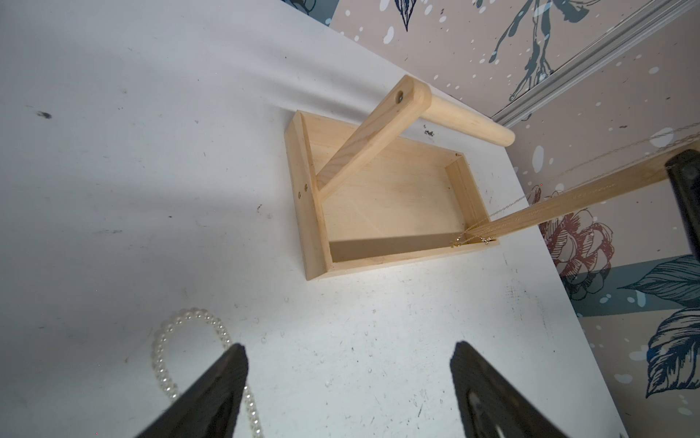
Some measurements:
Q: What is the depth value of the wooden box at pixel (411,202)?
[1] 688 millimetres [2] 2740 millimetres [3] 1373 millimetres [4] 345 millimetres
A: 4
